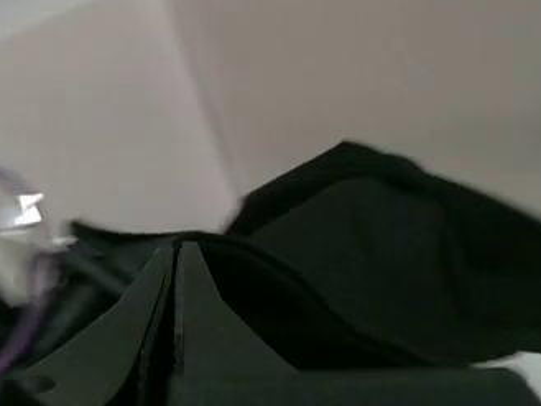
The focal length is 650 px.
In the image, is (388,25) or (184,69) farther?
(184,69)

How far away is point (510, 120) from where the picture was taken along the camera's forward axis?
72.2 cm

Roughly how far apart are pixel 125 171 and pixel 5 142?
192 millimetres

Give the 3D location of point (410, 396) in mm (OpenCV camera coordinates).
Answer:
(7, 10, 34)

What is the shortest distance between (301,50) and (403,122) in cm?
16.3

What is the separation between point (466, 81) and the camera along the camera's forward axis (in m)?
0.73

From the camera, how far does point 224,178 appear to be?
3.567 feet

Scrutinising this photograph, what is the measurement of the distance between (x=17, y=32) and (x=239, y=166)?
43.8cm

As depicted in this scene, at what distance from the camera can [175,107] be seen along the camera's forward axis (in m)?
0.99

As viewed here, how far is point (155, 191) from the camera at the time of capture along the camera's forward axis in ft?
3.24

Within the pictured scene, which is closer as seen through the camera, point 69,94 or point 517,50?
point 517,50

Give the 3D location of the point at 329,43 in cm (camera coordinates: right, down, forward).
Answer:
(7.3, -20.1, 81.9)

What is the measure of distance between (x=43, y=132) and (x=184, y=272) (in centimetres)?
77.9

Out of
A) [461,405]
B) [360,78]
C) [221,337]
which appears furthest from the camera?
[360,78]

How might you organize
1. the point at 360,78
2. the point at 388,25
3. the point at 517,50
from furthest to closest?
the point at 360,78 → the point at 388,25 → the point at 517,50

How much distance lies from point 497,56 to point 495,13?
1.82 inches

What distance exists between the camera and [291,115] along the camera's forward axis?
37.11 inches

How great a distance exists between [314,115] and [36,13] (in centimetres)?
39.9

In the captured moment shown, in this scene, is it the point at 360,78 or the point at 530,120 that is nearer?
the point at 530,120

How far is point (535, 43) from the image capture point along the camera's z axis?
0.65 metres

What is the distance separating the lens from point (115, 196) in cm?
93.8

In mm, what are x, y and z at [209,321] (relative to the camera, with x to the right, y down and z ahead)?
(-9, 18, 99)

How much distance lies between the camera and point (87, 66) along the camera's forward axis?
2.874 ft
